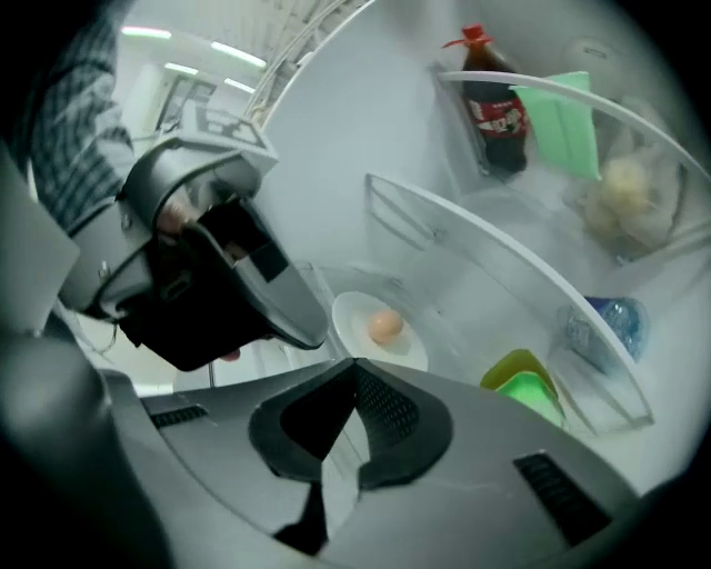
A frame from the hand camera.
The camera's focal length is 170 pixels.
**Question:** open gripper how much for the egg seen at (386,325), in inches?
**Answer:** Looks like 1.8 inches.

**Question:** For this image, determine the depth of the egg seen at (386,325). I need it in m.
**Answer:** Somewhere near 0.196 meters.

